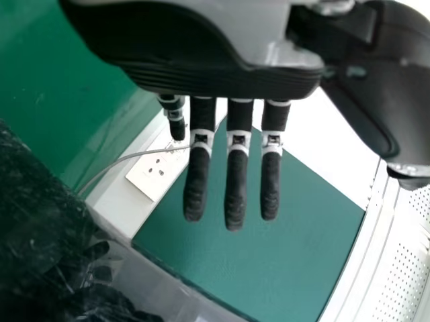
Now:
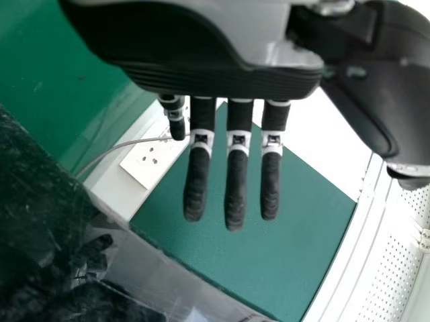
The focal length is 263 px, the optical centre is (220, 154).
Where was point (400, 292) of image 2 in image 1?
[410, 300]
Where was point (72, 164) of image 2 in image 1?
[76, 177]
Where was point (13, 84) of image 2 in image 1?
[14, 96]
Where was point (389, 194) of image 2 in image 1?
[397, 202]
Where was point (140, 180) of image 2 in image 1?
[146, 192]
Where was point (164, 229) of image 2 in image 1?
[172, 242]
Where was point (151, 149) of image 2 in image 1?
[157, 160]
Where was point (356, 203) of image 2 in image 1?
[365, 211]
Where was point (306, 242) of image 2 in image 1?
[315, 252]
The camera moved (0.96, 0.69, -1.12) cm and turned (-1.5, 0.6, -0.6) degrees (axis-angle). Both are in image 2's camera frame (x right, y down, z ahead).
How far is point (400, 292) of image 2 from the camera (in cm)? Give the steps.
Match in image 1: (410, 300)
Lens distortion: too large to triangulate
Depth: about 54.4 cm
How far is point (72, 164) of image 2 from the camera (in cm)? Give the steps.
Match in image 1: (76, 177)
Lens distortion: too large to triangulate
Depth: about 35.8 cm
